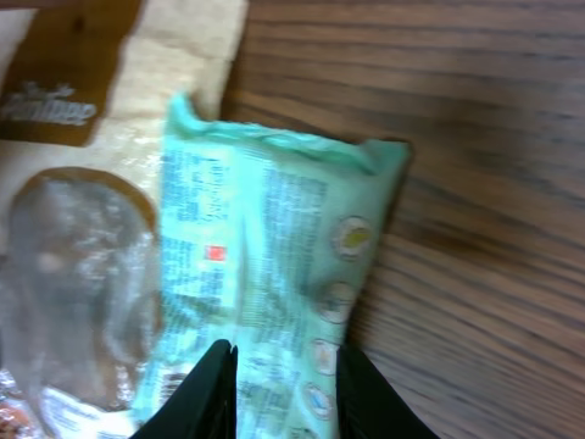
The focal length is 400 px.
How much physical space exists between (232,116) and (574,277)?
0.124 meters

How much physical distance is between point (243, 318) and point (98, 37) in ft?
0.402

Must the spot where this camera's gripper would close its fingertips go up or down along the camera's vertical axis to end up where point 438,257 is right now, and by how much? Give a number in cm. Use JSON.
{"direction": "up", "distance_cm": 2.2}

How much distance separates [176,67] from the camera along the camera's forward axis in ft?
0.453

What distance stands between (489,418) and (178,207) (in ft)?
0.399

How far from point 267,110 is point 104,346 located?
0.366 ft

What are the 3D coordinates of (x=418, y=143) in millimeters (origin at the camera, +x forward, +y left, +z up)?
(124, -40, 24)

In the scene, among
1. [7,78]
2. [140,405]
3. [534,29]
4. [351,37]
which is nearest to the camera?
[534,29]

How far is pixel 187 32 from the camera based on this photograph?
142 mm

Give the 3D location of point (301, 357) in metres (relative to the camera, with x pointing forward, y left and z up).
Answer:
(0.123, -0.003, -0.043)

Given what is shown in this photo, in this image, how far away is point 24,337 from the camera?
17.7 cm

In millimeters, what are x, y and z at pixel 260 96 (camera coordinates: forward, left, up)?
(144, 12, 45)

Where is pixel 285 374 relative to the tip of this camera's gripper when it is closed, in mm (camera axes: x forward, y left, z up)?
(33, 3, -16)

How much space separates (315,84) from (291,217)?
0.167 feet

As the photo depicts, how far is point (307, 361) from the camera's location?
123 mm

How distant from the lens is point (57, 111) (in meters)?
0.154

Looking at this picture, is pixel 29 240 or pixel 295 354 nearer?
pixel 295 354

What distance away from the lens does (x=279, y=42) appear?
0.138 meters

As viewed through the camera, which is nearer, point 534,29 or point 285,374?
point 534,29

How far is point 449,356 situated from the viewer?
0.129 meters

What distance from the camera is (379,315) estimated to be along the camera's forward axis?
13.7 centimetres

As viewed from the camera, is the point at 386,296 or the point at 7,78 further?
the point at 7,78

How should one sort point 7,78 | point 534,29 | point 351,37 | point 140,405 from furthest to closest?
point 7,78
point 140,405
point 351,37
point 534,29

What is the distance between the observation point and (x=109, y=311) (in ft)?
0.504

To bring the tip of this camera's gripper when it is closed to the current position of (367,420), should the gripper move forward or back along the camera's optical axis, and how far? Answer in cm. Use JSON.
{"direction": "back", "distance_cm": 3.3}

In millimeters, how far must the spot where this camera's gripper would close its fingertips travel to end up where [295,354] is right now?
30

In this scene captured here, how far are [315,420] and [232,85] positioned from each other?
0.396 ft
